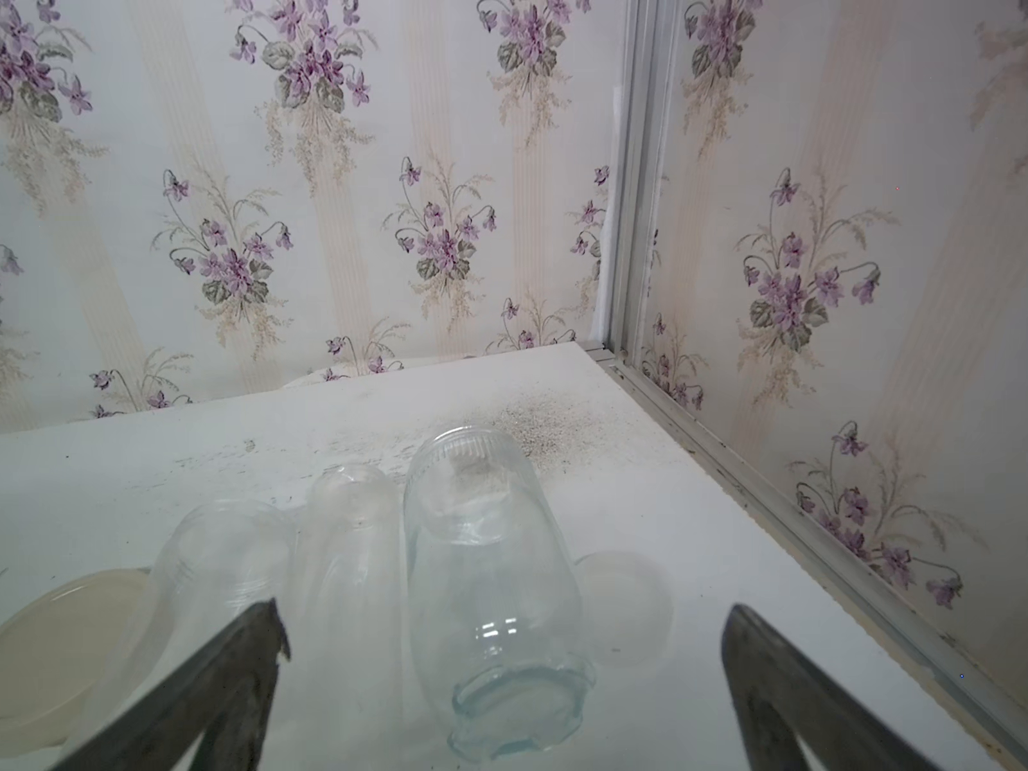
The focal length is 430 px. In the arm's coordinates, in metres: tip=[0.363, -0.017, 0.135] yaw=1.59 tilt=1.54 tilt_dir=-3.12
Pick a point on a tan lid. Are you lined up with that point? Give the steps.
Tan lid: pixel (26, 678)
Going straight down, the gripper lands: below the picture
Error right in the picture ≈ -0.235 m
Error up in the picture ≈ 0.059 m
Picture right, in the arm's axes = (cos(yaw), sin(yaw)) = (cos(1.59), sin(1.59)) = (-0.019, 1.000)
Picture up, in the arm's axes = (-sin(yaw), cos(yaw)) = (-1.000, -0.019)
Move = error right * picture right + error up * picture up = -0.235 * (-0.019, 1.000) + 0.059 * (-1.000, -0.019) = (-0.055, -0.236) m
New position = tip + move = (0.363, -0.017) + (-0.055, -0.236) = (0.308, -0.253) m
Length of the move = sqrt((-0.055)^2 + (-0.236)^2) = 0.242 m
Lined up (within 0.02 m)? 0.242 >= 0.02, so no
